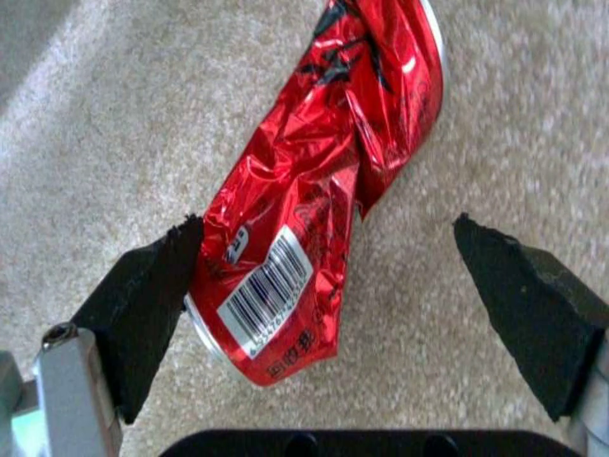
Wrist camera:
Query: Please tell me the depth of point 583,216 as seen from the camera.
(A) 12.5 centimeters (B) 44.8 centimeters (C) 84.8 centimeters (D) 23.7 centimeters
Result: A
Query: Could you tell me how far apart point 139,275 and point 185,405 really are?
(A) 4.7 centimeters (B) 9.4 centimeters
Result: B
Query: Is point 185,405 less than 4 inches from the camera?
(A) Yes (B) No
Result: B
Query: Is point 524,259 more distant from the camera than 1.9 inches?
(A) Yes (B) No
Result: A
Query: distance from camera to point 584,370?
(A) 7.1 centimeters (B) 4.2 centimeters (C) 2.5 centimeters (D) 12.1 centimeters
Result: A
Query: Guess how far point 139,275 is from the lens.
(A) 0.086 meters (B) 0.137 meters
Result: A
